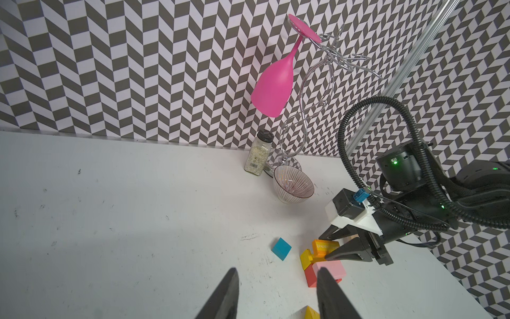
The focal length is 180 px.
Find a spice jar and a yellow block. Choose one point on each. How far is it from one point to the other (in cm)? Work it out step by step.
Spice jar: at (261, 146), depth ≈ 46.1 cm
Yellow block: at (323, 247), depth ≈ 35.1 cm
Difference in the image plane ≈ 23.8 cm
Depth difference = 46.1 − 35.1 = 11.0 cm
Straight-line distance = √(difference in the image plane² + depth difference²) = √(23.8² + 11.0²) = 26.2 cm
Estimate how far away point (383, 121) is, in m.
0.78
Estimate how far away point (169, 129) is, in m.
0.47
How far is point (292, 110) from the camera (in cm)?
61.6
